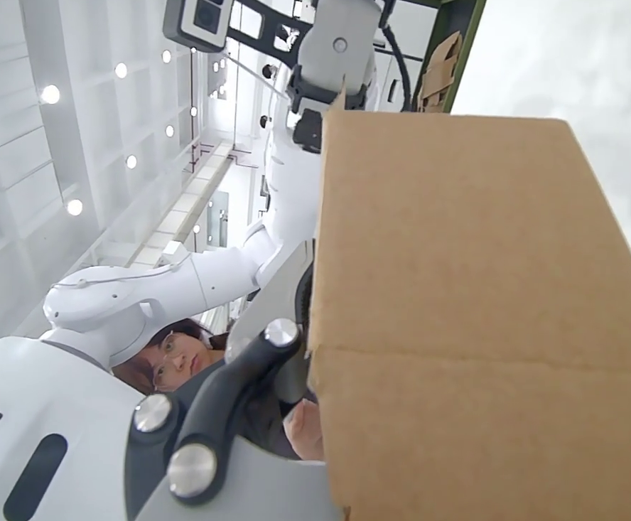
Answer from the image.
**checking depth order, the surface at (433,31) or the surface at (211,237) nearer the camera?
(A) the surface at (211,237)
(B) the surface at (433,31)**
B

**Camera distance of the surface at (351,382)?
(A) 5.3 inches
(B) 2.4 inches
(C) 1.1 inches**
B

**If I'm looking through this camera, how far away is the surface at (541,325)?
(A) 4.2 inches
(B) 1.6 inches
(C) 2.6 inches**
C

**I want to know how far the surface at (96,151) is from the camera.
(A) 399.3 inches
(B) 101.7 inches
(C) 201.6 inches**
C

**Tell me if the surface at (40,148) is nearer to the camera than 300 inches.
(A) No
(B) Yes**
B

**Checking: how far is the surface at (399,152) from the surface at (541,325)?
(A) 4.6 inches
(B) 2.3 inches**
B

